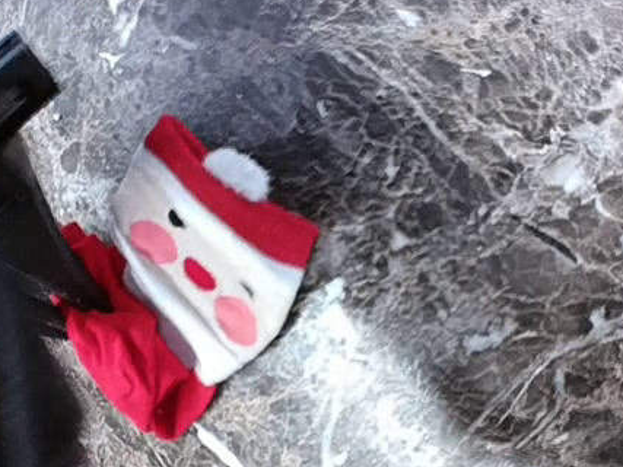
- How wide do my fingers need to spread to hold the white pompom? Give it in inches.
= 0.5
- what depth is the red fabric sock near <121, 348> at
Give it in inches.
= 6.3
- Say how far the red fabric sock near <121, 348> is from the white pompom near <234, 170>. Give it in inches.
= 2.8
